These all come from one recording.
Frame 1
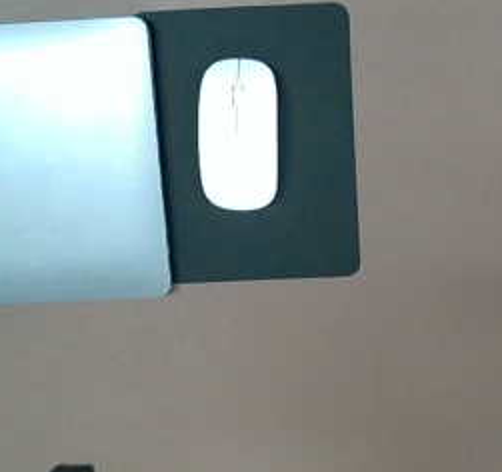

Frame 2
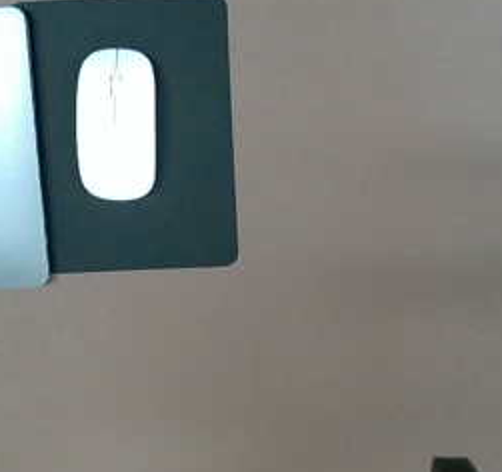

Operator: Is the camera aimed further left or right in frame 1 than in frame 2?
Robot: Left.
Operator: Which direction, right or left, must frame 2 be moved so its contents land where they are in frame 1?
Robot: Right.
